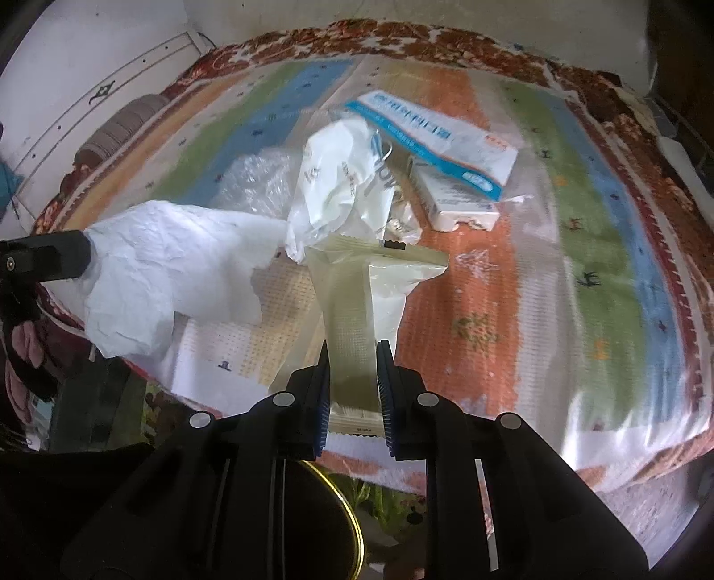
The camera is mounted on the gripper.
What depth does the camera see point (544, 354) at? I'd estimate 187 mm.
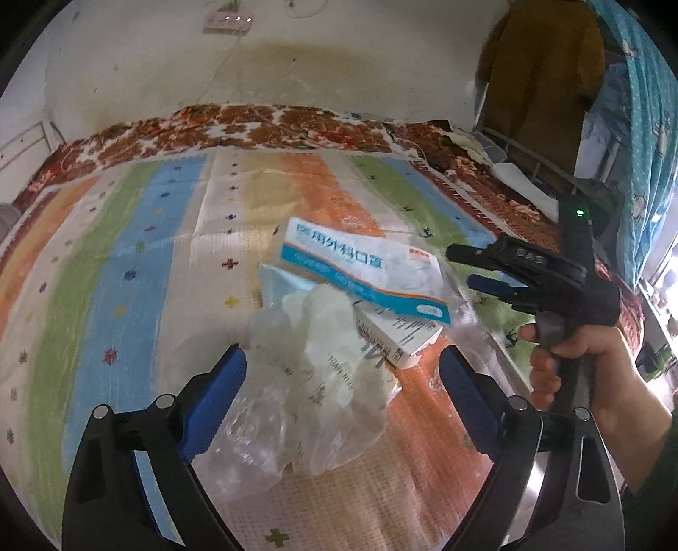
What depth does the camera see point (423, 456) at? I'd estimate 177 mm.
